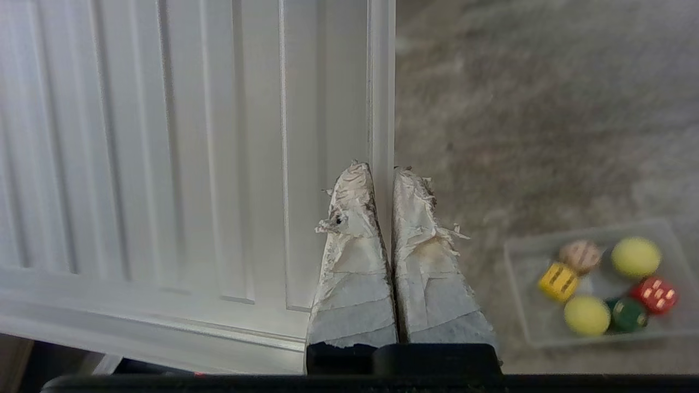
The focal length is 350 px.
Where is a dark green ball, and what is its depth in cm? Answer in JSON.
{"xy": [628, 315], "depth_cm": 58.4}
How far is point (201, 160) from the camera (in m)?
0.202
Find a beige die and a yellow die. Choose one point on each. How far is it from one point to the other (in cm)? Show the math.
Beige die: pixel (580, 255), depth ≈ 62.6 cm
Yellow die: pixel (557, 282), depth ≈ 61.8 cm
Gap in the image plane ≈ 6.5 cm
Depth gap = 62.6 - 61.8 = 0.8 cm
Total distance = √(gap in the image plane² + depth gap²) = √(6.5² + 0.8²) = 6.5 cm
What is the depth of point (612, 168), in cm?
71.7
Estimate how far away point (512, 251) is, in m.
0.706
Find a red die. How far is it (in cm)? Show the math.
Position in the image: (653, 295)
Opposite edges: (644, 306), (666, 282)
Apparent size = √((666 - 644)² + (306 - 282)²) = 33 px
Actual size ≈ 5.5 cm
Distance = focal length · actual size / apparent size = 350 · 5.5 / 33 = 58.3 cm
